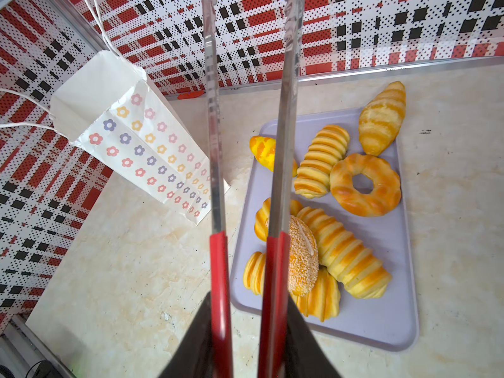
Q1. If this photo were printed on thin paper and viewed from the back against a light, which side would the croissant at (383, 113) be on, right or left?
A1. left

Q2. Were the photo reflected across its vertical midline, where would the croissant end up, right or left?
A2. left

